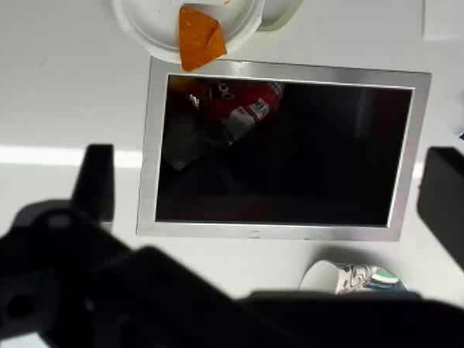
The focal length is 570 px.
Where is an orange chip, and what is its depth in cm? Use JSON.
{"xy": [201, 33], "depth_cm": 52.7}
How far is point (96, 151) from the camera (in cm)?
15.0
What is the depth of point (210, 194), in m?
0.64
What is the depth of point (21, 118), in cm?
54.1
